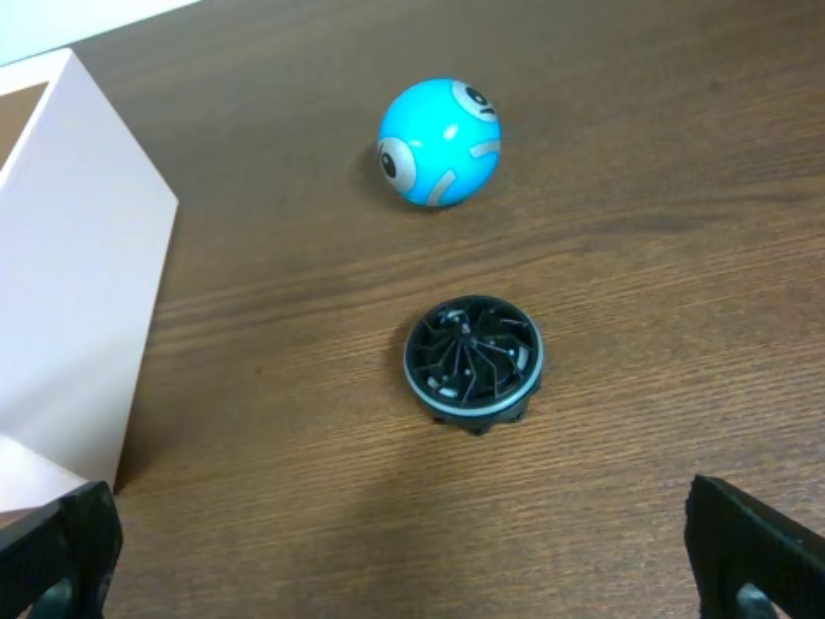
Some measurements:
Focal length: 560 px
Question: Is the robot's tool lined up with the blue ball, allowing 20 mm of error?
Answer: Nope.

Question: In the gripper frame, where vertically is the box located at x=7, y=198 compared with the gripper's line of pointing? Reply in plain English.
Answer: 20 mm up in the wrist view.

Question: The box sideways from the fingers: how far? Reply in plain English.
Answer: It's 151 mm to the left.

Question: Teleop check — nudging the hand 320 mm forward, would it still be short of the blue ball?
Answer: Nope.

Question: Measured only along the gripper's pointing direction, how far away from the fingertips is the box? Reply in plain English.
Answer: 144 mm more.

